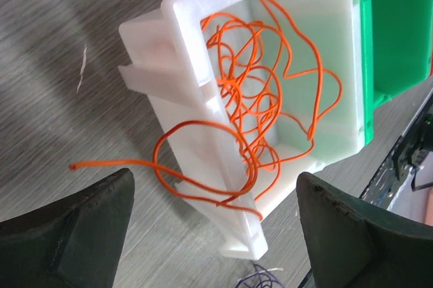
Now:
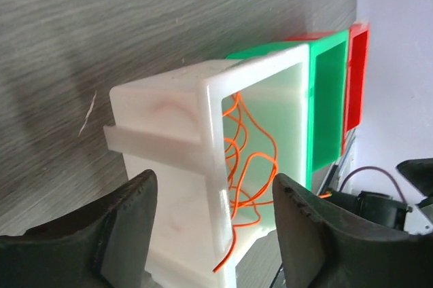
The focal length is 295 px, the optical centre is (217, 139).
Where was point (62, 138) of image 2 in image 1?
[60, 98]
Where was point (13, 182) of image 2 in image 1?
[22, 143]
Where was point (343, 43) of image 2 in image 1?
out of view
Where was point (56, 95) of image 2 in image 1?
[42, 55]
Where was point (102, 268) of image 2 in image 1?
on the gripper
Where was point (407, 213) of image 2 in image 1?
out of view
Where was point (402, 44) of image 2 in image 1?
out of view
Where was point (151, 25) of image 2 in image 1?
out of view
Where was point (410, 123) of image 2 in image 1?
out of view
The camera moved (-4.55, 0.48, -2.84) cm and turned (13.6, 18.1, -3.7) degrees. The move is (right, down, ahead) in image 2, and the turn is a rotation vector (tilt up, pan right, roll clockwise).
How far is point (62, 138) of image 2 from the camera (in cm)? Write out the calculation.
In image 1: (60, 98)
Lens distortion: small
With the camera's turn undone = (60, 98) rotated by (-13.6, -18.1, 3.7) degrees = (-85, 151)
Parallax in x = -85 - 62 = -147 px
Pixels from centre = -85 - 217 = -302 px
Depth = (focal length * move right - pixels from centre * move ahead) / parallax = (295 * (-4.55) - (-302) * (-2.84)) / (-147) = (-1342.25 - 857.68) / (-147) = -2199.93 / (-147) = 15.0 cm
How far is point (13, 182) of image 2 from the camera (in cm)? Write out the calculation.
In image 1: (22, 143)
Lens distortion: small
With the camera's turn undone = (22, 143) rotated by (-13.6, -18.1, 3.7) degrees = (-168, 208)
Parallax in x = -168 - 13 = -181 px
Pixels from centre = -168 - 217 = -385 px
Depth = (focal length * move right - pixels from centre * move ahead) / parallax = (295 * (-4.55) - (-385) * (-2.84)) / (-181) = (-1342.25 - 1093.4) / (-181) = -2435.65 / (-181) = 13.5 cm
